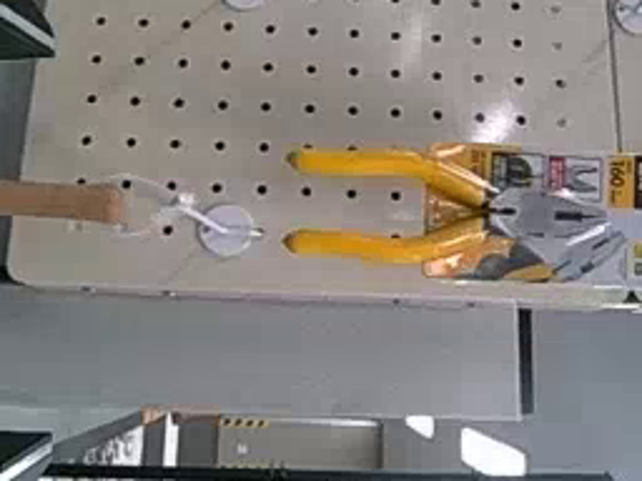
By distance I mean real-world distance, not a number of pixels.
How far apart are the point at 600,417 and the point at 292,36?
1.111m

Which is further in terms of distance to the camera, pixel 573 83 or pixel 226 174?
pixel 573 83

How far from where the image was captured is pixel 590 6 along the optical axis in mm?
394

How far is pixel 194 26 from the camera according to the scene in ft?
1.219

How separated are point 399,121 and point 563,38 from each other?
13.6cm

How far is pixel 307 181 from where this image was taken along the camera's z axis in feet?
1.161

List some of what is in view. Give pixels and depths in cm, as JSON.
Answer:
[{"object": "pegboard", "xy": [357, 68], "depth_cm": 37.3}, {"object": "pliers", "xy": [450, 171], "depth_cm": 26.5}]

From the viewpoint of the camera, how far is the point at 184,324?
1.166ft

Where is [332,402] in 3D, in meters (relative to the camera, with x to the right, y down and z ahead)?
(0.007, 0.106, 0.352)

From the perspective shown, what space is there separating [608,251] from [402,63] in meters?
0.184

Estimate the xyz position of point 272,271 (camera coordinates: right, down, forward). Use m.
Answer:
(-0.031, 0.020, 0.341)

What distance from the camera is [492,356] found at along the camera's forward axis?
1.195 feet

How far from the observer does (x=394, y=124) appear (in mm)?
366

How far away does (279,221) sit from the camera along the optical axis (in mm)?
347

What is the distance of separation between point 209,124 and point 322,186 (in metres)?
0.086

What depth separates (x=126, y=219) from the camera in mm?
342

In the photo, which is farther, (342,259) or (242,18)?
(242,18)
